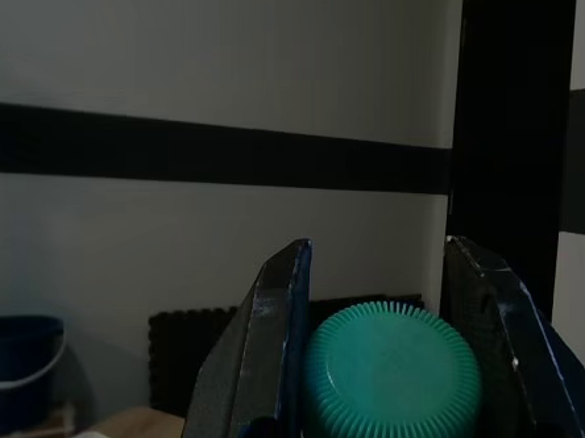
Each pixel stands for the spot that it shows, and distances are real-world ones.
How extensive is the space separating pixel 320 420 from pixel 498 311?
30mm

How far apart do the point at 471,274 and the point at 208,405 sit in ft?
0.156

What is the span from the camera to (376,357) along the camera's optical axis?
0.080 metres

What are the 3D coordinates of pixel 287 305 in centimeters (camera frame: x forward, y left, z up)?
(8.0, 0.1, -1.3)

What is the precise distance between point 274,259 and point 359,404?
29mm

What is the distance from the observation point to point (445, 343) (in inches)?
3.19

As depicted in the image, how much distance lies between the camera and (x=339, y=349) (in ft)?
0.267

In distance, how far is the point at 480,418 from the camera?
3.08 inches

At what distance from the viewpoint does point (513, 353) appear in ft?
0.230

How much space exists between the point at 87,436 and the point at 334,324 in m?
0.774

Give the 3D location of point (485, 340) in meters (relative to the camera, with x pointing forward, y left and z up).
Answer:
(0.080, -0.030, -0.019)

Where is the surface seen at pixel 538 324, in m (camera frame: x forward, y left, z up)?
(0.074, -0.036, -0.015)

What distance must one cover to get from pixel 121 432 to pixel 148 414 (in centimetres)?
4.9

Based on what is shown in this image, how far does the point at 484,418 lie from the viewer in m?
0.078

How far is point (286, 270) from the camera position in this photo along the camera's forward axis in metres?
0.089

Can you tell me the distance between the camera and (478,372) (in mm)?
79

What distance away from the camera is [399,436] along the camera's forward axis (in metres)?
0.071
